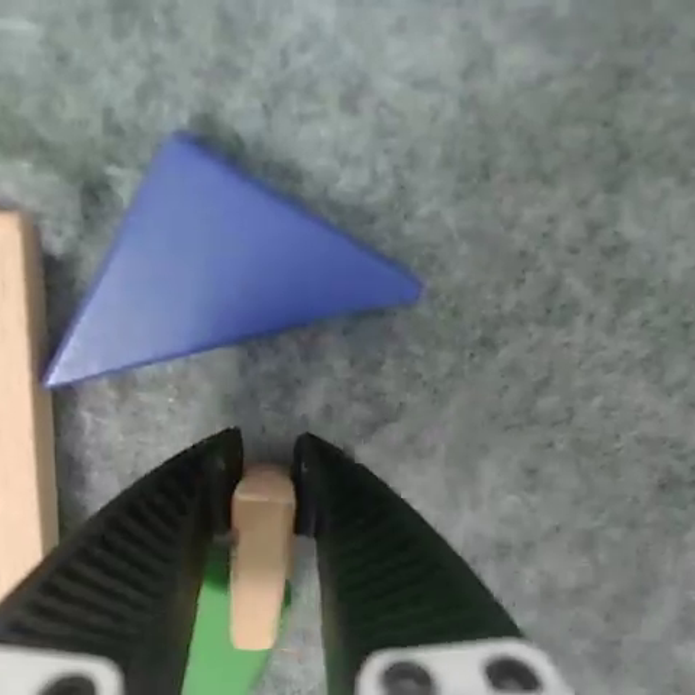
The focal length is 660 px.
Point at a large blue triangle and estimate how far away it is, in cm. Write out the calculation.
Pixel: (216, 261)
Edges: (185, 135), (234, 342)
Apparent size = √((234 - 185)² + (342 - 135)²) = 213 px
Actual size ≈ 3.6 cm
Distance = focal length · actual size / apparent size = 660 · 3.6 / 213 = 11.2 cm
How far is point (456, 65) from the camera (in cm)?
10.6
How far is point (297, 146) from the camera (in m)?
0.109
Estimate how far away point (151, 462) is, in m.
0.128
